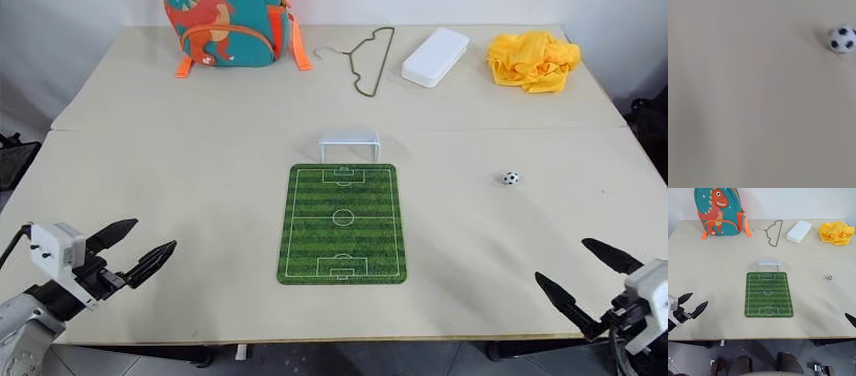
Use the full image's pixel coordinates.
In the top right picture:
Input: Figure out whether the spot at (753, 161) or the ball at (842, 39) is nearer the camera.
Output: the spot at (753, 161)
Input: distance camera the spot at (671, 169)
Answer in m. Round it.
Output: 0.17m
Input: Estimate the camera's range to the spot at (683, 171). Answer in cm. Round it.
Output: 18cm
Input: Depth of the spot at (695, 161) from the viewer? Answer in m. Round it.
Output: 0.18m
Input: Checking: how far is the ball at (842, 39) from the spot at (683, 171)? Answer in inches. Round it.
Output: 6in
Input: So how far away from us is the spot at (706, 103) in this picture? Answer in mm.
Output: 210mm
